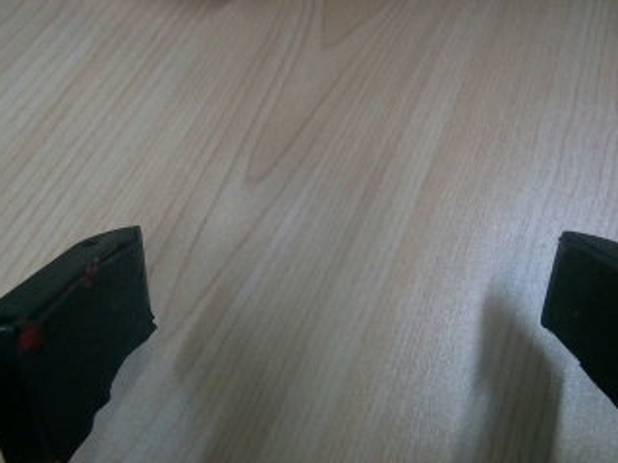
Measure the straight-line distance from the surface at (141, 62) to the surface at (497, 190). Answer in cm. I get 13 cm.
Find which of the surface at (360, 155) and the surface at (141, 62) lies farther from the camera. The surface at (141, 62) is further.
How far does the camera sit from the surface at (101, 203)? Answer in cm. The depth is 12 cm.
